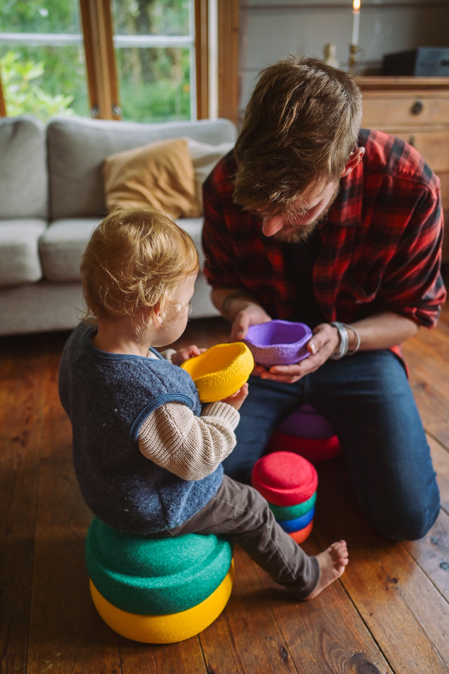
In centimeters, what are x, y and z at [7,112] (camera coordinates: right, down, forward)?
(-118, -122, 267)

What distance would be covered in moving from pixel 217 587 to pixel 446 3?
3.21 metres

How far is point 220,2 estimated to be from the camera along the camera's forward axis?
2504mm

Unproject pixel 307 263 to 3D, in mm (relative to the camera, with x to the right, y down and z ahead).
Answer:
(201, -177, 1190)

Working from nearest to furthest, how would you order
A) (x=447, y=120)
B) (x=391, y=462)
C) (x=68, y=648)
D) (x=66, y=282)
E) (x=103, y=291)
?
1. (x=103, y=291)
2. (x=68, y=648)
3. (x=391, y=462)
4. (x=66, y=282)
5. (x=447, y=120)

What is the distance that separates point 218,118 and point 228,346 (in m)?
2.13

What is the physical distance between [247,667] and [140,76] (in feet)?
9.24

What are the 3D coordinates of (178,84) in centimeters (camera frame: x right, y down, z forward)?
(-27, -145, 282)

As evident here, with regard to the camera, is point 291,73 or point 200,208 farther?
point 200,208

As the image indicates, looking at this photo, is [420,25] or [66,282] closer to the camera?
[66,282]

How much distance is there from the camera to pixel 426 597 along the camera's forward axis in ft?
3.26

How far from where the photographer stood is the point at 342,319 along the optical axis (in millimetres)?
1275

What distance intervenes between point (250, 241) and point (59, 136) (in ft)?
5.14

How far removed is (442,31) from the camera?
280 cm

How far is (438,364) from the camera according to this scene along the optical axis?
1.89m

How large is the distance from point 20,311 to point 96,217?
0.61 m

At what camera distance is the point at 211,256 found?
51.6 inches

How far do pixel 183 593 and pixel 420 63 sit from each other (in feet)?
8.41

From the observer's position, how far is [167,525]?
851 mm

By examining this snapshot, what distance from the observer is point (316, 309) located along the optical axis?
1273mm

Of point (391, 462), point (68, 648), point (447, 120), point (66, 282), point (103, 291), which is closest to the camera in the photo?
point (103, 291)

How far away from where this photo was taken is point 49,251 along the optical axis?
1897 mm

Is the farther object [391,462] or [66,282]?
[66,282]
